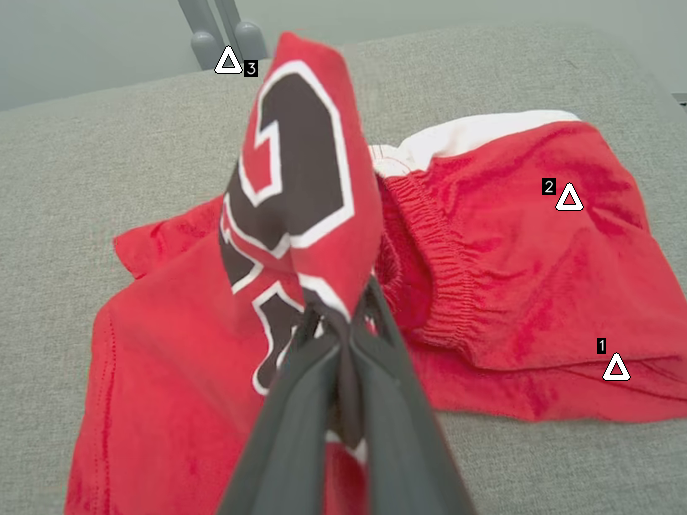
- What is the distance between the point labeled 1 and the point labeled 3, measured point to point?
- 0.677 meters
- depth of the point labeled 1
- 0.187 meters
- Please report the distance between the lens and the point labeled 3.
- 0.663 meters
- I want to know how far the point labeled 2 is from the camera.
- 0.228 meters
